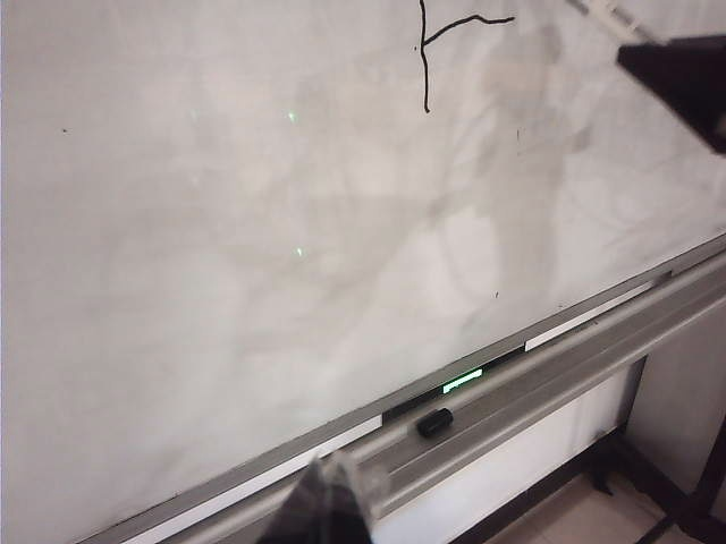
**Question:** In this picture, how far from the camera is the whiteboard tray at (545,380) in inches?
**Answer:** Approximately 20.7 inches.

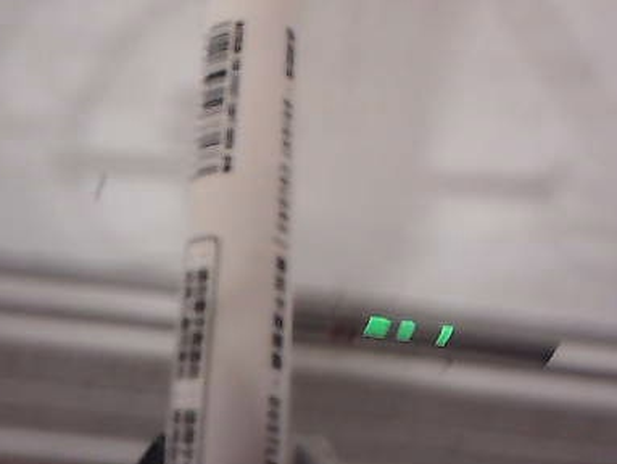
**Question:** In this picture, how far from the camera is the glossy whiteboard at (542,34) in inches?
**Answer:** Approximately 8.5 inches.

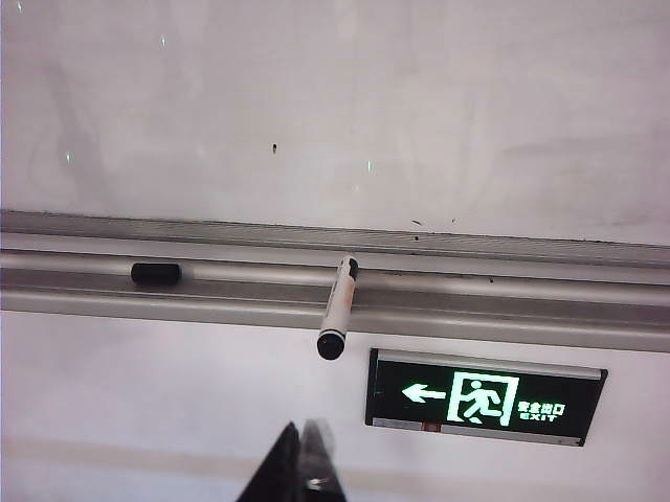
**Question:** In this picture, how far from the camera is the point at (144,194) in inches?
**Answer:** Approximately 14.3 inches.

